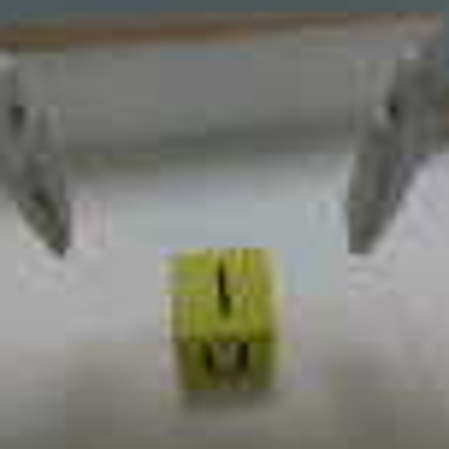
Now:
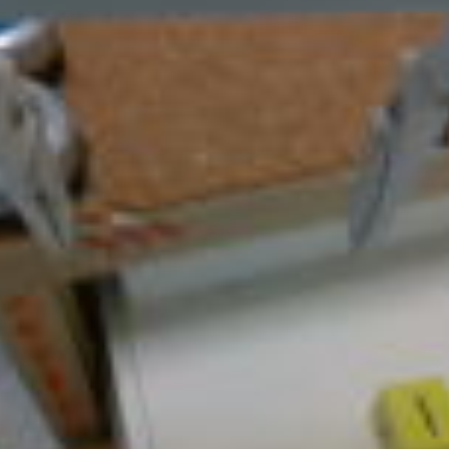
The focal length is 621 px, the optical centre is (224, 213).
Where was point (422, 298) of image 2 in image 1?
[294, 179]
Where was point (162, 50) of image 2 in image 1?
out of view
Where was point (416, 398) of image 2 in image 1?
[217, 270]
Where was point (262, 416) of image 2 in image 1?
[31, 302]
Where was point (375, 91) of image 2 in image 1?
out of view
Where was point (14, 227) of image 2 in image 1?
out of view
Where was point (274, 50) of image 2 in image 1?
out of view
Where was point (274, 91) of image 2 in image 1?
out of view
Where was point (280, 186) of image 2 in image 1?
out of view
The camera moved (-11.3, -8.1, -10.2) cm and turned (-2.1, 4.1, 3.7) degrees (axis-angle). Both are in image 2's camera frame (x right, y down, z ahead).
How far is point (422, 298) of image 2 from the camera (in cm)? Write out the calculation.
In image 1: (294, 179)
Lens distortion: small
Corrected for the turn = (294, 179) rotated by (2.1, -4.1, -3.7) degrees = (246, 153)
Shift in x = 246 - 422 = -176 px
Pixels from centre = 246 - 224 = 22 px
Depth = (focal length * move right - pixels from centre * move ahead) / shift = (621 * (-11.3) - 22 * (-10.2)) / (-176) = (-7017.3 - (-224.4)) / (-176) = -6792.9 / (-176) = 38.6 cm
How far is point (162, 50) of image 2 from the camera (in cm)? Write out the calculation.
In image 1: out of view, so can't triangulate
Estimated depth: about 36.1 cm
